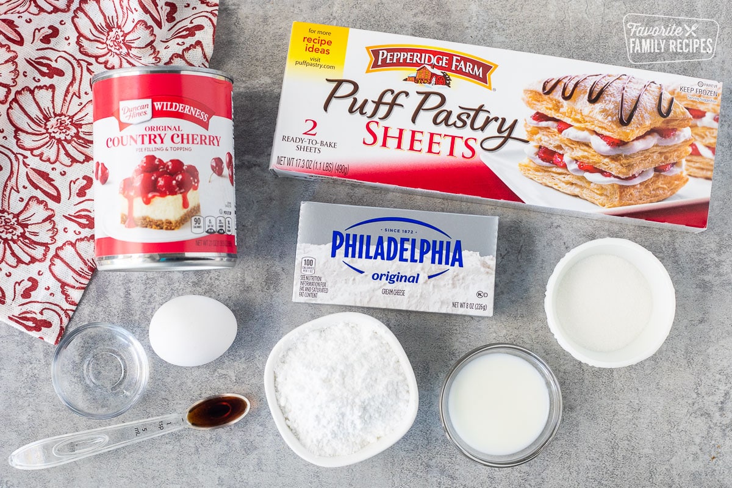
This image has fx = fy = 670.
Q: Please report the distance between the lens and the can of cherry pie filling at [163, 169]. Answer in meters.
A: about 0.359 meters
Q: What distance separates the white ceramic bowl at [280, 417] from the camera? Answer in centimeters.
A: about 38.7 centimeters
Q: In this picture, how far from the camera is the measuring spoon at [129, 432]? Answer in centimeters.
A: about 42.3 centimeters
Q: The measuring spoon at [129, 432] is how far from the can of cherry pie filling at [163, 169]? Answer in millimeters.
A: about 177 millimeters
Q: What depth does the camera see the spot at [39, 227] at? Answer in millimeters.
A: about 425 millimeters
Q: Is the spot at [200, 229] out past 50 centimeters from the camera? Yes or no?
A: no
